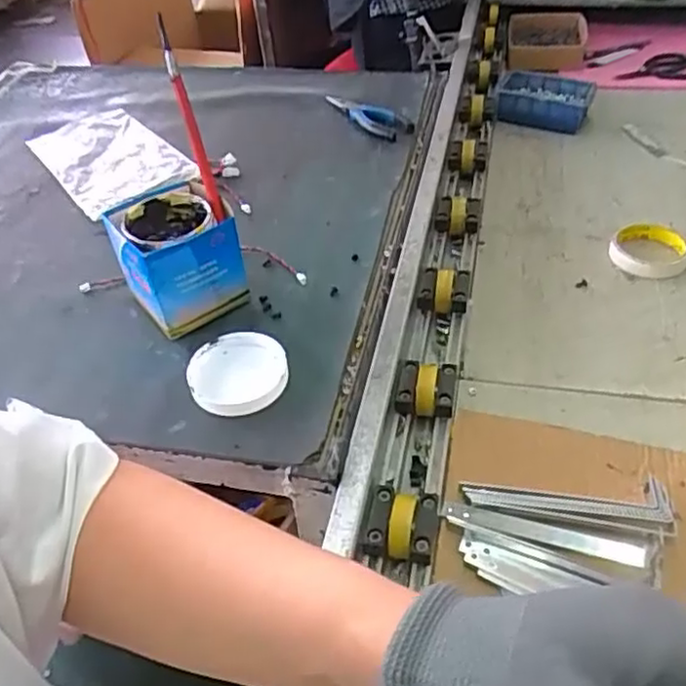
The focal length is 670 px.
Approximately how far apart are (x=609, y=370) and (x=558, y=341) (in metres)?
0.063

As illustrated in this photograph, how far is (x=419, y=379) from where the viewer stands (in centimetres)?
61.8

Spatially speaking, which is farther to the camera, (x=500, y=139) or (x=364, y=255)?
(x=500, y=139)

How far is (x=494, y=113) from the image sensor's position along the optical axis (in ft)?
3.329

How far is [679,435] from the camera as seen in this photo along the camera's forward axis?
612mm

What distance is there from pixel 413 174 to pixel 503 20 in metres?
0.645

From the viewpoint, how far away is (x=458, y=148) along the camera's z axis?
3.017ft

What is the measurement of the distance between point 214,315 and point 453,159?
430 millimetres

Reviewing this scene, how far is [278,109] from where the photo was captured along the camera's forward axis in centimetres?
98.4

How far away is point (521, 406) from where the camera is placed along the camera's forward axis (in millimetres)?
653

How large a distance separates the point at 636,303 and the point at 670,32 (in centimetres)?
80.0

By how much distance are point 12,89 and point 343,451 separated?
91.7cm

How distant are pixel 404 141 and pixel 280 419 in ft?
1.599

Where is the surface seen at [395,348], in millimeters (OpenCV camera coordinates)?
(49, 5, 613)

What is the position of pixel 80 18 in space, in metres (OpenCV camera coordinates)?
(-0.769, -0.953, 1.935)

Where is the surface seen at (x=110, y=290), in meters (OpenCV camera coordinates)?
(-0.245, -0.056, 0.708)

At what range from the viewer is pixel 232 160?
2.786ft

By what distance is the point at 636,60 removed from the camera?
1.213 m

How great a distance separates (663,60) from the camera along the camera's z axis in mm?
1189

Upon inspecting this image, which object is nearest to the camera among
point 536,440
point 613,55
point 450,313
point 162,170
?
point 536,440

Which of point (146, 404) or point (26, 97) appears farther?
point (26, 97)

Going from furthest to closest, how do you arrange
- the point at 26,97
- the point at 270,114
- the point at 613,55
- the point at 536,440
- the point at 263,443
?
the point at 613,55
the point at 26,97
the point at 270,114
the point at 536,440
the point at 263,443

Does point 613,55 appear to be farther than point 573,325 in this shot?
Yes
